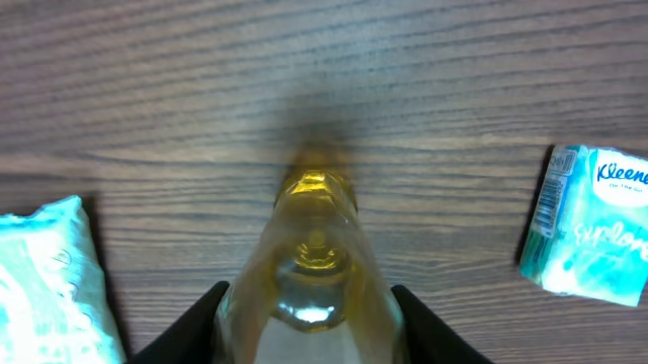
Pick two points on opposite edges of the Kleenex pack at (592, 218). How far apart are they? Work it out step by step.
Real span ≈ 7.5 cm
Edges: (579, 296), (605, 147)
Span in pixels = √((605 − 579)² + (296 − 147)²) = 151 px
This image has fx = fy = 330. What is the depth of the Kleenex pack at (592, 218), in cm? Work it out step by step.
Depth = focal length × real span ÷ span in pixels = 330 × 7.5 ÷ 151 = 16.4 cm
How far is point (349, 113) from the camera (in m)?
0.178
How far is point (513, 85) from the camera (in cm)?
17.4
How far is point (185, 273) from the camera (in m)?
0.196
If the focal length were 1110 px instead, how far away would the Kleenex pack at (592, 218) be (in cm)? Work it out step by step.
Depth = focal length × real span ÷ span in pixels = 1110 × 7.5 ÷ 151 = 55.1 cm
